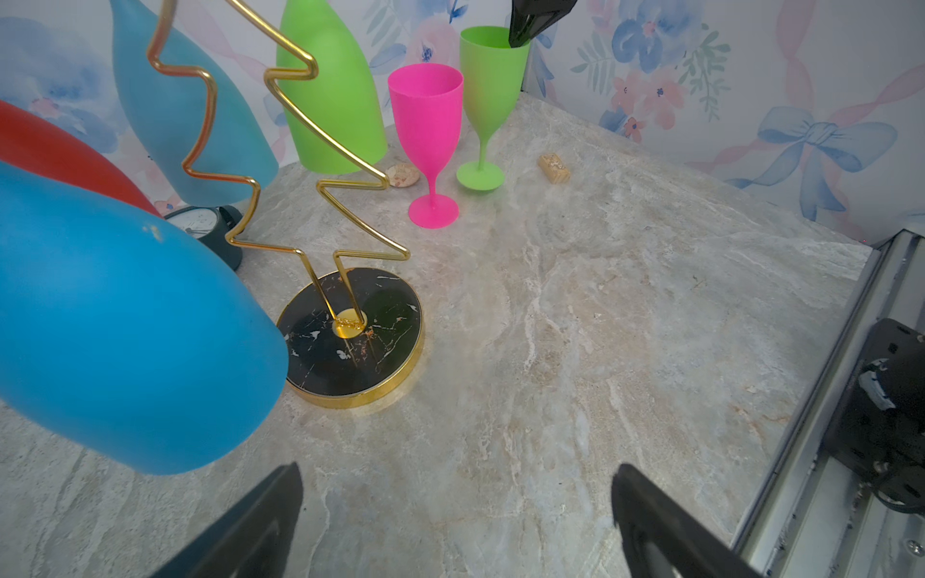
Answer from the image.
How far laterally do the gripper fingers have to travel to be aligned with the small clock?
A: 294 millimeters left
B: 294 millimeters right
A
